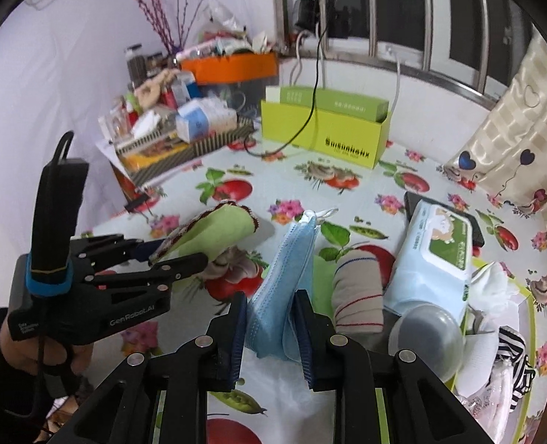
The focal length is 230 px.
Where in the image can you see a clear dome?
[428,331]

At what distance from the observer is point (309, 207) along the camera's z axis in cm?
33.0

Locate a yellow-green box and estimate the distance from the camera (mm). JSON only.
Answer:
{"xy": [324, 135], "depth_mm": 430}

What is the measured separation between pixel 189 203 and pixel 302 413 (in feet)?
1.069

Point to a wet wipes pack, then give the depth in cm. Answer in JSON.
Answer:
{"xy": [435, 253], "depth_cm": 17.9}

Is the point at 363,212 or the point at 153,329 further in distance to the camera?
the point at 363,212

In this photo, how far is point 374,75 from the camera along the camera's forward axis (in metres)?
0.440

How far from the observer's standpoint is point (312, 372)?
0.211ft

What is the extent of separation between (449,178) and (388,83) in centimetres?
26.8

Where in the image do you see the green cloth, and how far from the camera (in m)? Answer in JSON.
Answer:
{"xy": [217, 228], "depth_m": 0.211}

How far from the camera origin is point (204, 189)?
1.225 feet

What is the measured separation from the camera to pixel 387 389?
58 millimetres

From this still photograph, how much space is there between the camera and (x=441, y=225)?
202 millimetres

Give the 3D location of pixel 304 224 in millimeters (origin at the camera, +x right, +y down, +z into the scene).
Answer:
(18, 2, 134)

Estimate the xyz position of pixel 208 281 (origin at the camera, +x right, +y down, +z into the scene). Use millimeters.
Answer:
(-73, 67, 242)

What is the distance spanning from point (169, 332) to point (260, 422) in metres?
0.127

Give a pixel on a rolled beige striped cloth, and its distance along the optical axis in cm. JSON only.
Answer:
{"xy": [359, 294], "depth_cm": 17.1}

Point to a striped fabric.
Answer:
[513, 361]

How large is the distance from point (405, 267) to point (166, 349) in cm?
24.4

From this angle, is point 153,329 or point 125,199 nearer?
point 153,329

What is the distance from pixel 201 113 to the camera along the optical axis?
498 millimetres

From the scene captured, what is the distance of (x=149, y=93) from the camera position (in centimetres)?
63.0

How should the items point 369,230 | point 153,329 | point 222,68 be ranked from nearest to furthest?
point 153,329
point 369,230
point 222,68
